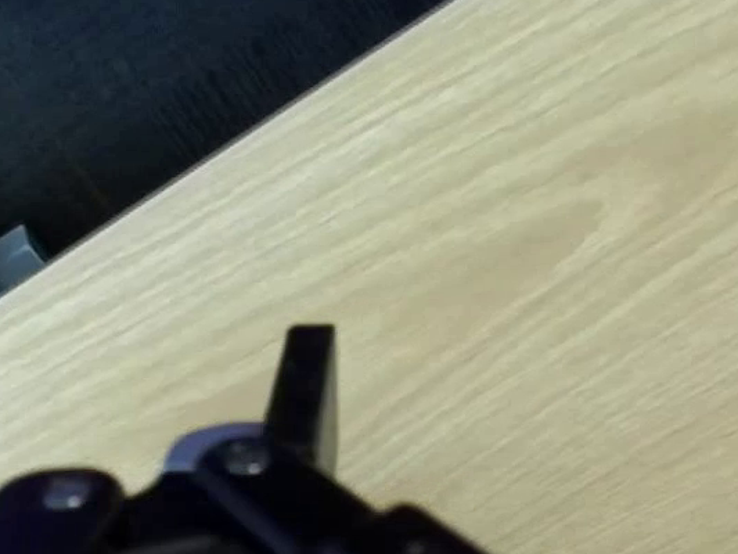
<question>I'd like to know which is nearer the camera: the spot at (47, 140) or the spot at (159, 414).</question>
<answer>spot at (159, 414)</answer>
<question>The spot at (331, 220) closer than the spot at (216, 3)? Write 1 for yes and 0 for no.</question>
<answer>1</answer>
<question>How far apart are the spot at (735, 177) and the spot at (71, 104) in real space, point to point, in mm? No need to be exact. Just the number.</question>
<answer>890</answer>
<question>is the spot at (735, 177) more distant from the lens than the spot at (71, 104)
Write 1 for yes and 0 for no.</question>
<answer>0</answer>
